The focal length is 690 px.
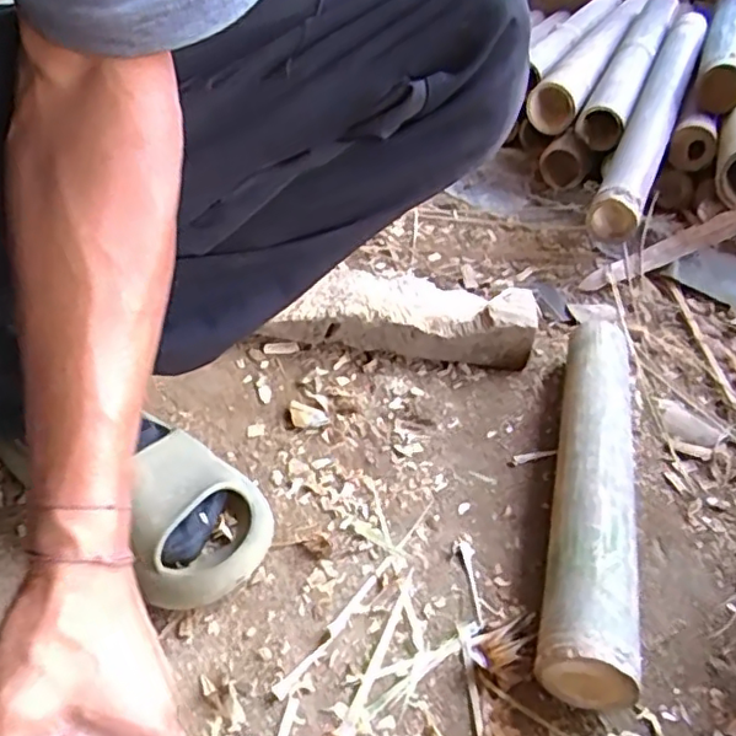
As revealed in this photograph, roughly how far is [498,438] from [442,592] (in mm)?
165

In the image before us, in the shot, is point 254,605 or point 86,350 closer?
point 86,350

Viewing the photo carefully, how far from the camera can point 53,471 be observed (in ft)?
1.012

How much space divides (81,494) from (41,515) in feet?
0.064

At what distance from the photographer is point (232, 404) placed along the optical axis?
61.2 centimetres

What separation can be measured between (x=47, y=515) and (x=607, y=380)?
43.3 centimetres

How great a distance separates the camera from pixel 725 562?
1.630 feet

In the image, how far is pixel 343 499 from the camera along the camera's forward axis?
20.94 inches

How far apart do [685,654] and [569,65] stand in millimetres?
835

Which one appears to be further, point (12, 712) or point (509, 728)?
point (509, 728)

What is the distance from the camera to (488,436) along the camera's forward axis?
589 millimetres

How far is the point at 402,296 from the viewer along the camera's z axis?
674 millimetres

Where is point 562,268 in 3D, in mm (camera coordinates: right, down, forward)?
(227, -116, 794)

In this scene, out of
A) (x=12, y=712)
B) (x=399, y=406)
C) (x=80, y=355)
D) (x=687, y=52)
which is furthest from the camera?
(x=687, y=52)

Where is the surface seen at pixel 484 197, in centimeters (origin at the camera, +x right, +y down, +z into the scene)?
(15.3, -22.2, 89.5)

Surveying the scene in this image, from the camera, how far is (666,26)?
103.1 cm

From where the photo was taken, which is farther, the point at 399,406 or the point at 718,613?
the point at 399,406

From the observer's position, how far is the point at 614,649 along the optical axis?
378mm

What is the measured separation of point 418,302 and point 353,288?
0.213ft

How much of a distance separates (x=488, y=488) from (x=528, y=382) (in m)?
0.144

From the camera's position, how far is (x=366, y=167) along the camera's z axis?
0.415 m

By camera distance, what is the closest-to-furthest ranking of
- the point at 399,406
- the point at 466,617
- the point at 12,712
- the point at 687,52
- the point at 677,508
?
the point at 12,712
the point at 466,617
the point at 677,508
the point at 399,406
the point at 687,52

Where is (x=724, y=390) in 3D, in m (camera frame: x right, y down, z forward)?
(0.339, 0.021, 0.637)
